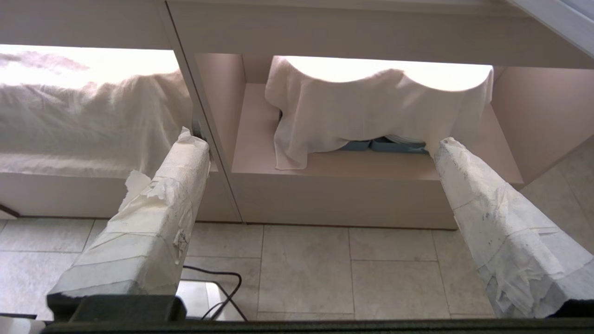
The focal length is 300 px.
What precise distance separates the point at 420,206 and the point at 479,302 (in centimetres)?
43.8

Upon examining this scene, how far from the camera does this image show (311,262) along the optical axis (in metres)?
1.13

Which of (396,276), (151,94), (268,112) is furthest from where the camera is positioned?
(396,276)

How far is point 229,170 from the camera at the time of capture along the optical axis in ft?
2.75

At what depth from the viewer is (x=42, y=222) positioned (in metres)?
1.16

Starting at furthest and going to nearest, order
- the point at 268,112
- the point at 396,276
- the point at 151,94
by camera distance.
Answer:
the point at 396,276 → the point at 268,112 → the point at 151,94

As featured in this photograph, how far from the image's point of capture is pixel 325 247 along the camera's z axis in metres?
1.16

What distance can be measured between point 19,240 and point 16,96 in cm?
68.5

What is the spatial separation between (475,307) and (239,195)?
3.024 feet

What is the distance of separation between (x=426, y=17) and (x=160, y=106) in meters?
0.61

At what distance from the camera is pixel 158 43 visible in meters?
0.49

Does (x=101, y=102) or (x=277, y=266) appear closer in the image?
(x=101, y=102)

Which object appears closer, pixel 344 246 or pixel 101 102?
pixel 101 102

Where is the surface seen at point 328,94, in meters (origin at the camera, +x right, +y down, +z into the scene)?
(0.068, -0.170, 0.710)

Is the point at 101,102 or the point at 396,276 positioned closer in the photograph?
the point at 101,102

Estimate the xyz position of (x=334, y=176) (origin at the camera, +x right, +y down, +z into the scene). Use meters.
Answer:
(0.098, 0.025, 0.849)

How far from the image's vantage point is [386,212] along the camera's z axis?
1046 mm

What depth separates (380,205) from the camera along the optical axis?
1.00m

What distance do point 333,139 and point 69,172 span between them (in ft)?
2.42

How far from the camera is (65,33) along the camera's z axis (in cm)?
46.8

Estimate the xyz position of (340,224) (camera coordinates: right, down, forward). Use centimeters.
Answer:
(15.7, 21.6, 115.2)

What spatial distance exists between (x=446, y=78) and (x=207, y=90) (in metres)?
0.53

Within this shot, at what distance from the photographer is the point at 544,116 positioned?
795 mm
